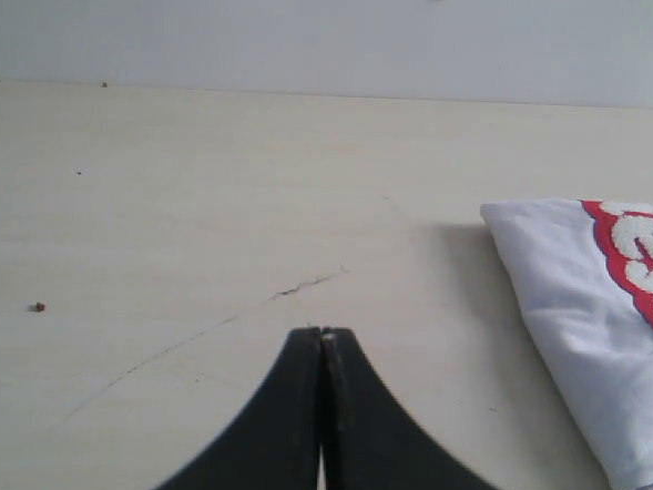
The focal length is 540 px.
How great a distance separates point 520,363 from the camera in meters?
0.35

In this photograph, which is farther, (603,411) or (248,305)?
(248,305)

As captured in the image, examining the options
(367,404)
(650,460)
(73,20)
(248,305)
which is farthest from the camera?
(73,20)

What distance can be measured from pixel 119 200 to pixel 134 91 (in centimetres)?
23.3

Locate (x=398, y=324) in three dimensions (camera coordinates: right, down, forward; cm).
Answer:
(4.8, 5.3, 36.7)

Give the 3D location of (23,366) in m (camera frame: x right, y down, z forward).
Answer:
(-0.176, 0.070, 0.321)

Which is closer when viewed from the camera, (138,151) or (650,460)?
(650,460)

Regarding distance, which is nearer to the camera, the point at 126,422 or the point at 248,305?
the point at 126,422

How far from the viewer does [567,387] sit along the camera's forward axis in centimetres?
31.7

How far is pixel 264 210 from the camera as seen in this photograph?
0.46 m

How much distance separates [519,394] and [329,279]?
0.473 ft

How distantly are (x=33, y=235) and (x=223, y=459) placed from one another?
1.328 ft

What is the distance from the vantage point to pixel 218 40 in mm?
613

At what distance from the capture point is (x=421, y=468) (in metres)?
0.07

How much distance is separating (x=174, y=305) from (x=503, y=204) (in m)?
0.26

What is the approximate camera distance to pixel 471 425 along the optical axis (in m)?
0.31

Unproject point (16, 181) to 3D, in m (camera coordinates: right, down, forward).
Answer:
(-0.269, -0.055, 0.472)

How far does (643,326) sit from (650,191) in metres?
0.25

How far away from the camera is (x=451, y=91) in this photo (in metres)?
0.67

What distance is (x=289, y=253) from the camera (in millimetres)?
418

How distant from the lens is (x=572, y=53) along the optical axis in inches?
25.29

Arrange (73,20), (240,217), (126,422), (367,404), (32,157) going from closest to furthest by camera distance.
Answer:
(367,404), (126,422), (240,217), (32,157), (73,20)

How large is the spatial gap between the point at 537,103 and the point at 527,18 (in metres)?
0.11
